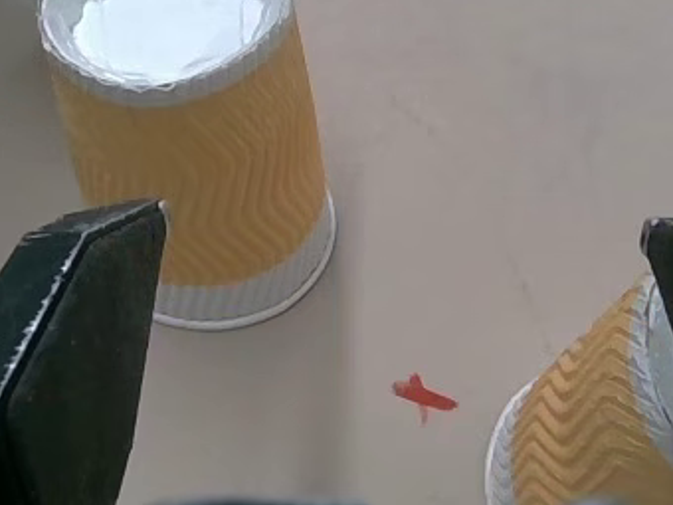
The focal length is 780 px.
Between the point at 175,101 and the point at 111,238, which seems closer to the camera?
the point at 111,238

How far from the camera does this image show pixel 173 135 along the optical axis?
0.518 feet

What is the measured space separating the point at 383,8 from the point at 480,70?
4.4 cm

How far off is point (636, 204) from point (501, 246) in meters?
0.045

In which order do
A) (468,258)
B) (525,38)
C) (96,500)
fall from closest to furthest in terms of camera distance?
(96,500) < (468,258) < (525,38)

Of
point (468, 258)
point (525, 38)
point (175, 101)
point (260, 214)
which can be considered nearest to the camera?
point (175, 101)

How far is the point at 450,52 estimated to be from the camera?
0.878 ft

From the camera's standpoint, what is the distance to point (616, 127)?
9.87 inches

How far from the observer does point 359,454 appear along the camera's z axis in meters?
0.195

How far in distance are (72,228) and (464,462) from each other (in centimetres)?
14.0

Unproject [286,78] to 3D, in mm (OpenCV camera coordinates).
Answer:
(-11, -38, 167)

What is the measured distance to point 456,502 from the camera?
0.190 m

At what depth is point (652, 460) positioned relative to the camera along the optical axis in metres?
0.132

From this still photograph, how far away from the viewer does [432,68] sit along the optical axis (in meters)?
0.264

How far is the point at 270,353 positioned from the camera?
20.9cm

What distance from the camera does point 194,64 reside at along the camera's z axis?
0.153 meters

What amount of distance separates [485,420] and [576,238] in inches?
2.49

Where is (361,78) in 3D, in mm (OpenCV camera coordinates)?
(9, -59, 261)

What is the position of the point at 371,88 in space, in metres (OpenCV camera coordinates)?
(0.012, -0.055, 0.258)

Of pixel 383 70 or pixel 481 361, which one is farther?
pixel 383 70

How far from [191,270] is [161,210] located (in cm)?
8.6

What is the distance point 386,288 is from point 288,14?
0.282ft
